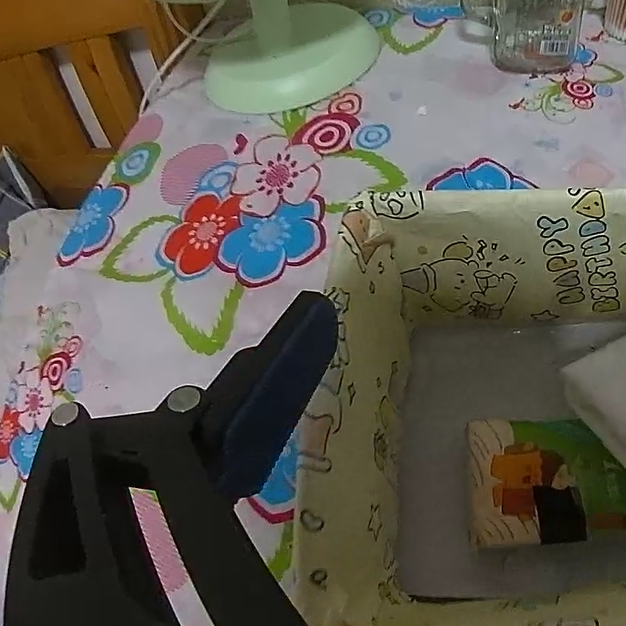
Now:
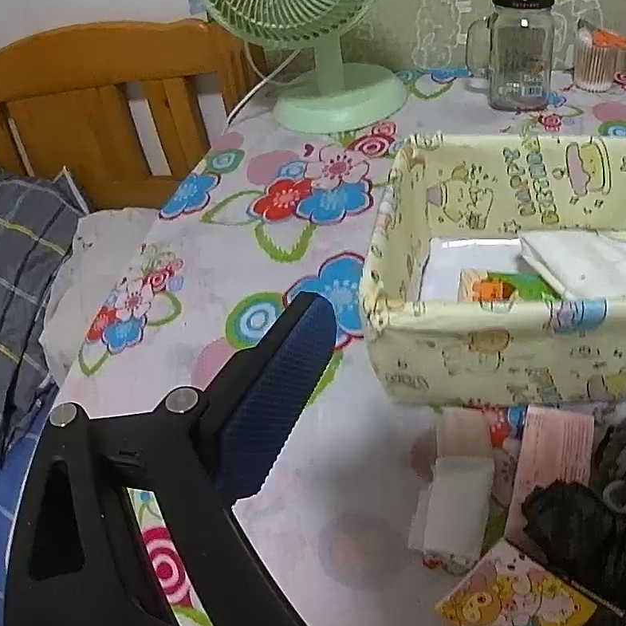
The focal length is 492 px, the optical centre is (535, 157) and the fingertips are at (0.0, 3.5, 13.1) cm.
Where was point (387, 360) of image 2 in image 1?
out of view
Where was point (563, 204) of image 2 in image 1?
out of view
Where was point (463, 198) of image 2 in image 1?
[464, 285]
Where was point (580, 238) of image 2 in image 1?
out of view
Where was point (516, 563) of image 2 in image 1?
out of view
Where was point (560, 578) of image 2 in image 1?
out of view
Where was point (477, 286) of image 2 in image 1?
[498, 465]
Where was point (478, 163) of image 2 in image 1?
[490, 239]
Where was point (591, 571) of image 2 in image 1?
out of view
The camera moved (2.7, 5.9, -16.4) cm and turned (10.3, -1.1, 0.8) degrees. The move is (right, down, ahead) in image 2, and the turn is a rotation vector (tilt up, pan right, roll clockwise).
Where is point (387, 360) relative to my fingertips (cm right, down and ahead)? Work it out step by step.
Same point in image 1: out of view, so can't triangulate
Estimated depth ≈ 22.0 cm
Right of the camera ≈ -7.3 cm
Down from the camera ≈ 10.0 cm
Offset = (right, down, depth) - fingertips = (-7.3, 10.0, 22.0) - (0.0, 3.5, 13.1) = (-7.3, 6.5, 8.9) cm
Between the fingers? no
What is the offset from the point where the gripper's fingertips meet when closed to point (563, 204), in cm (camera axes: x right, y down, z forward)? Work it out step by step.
Same point in image 1: out of view, so can't triangulate
Estimated depth ≈ 35.9 cm
Right of the camera = (x - centre x) · depth / focal length = (563 - 535) · 35.9 / 492 = 2.0 cm
Down from the camera = (y - centre y) · depth / focal length = (204 - 157) · 35.9 / 492 = 3.4 cm
Offset = (right, down, depth) - fingertips = (2.0, 3.4, 35.9) - (0.0, 3.5, 13.1) = (2.0, -0.1, 22.8) cm
Between the fingers? no
